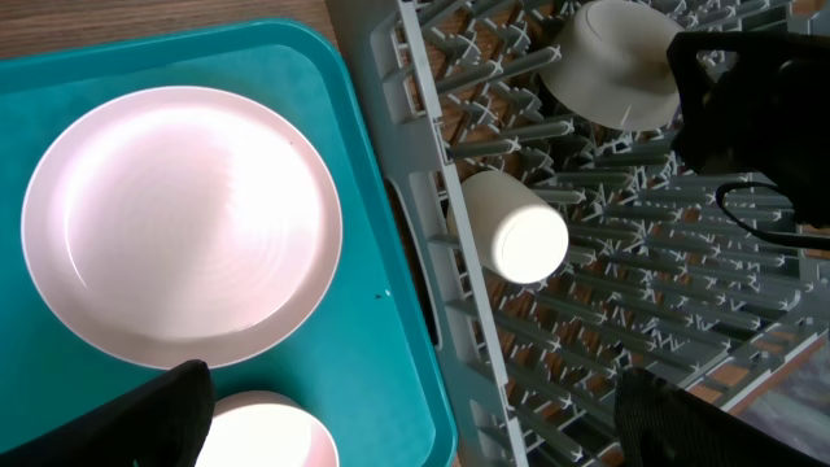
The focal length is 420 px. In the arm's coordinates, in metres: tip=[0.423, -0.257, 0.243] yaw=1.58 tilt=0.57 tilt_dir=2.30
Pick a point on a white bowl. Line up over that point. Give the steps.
White bowl: at (183, 222)
Going straight down, the gripper lands at: (273, 250)
Gap right in the picture ~ -0.058 m
Gap up in the picture ~ 0.023 m
Picture right, in the arm's axes = (cos(yaw), sin(yaw)) = (cos(1.58), sin(1.58)) = (-0.009, 1.000)
Picture up, in the arm's axes = (-sin(yaw), cos(yaw)) = (-1.000, -0.009)
Move = gap right * picture right + gap up * picture up = -0.058 * (-0.009, 1.000) + 0.023 * (-1.000, -0.009) = (-0.022, -0.058) m
Target = tip + move = (0.423, -0.257) + (-0.022, -0.058) = (0.401, -0.315) m
Length of the move = sqrt((-0.022)**2 + (-0.058)**2) = 0.062 m
Already lined up (within 0.02 m)? 0.062 >= 0.02, so no
